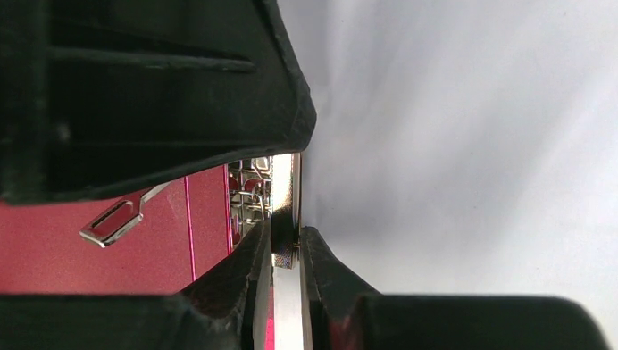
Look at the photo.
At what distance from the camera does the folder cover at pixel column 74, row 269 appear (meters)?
It's about 0.19 m away.

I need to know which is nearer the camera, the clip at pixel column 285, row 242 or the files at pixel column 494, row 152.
The files is closer to the camera.

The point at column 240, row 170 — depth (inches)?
The depth is 6 in.

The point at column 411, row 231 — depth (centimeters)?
The depth is 14 cm.

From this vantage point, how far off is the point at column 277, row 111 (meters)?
0.10 m from the camera.

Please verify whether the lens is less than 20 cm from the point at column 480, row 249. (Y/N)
Y

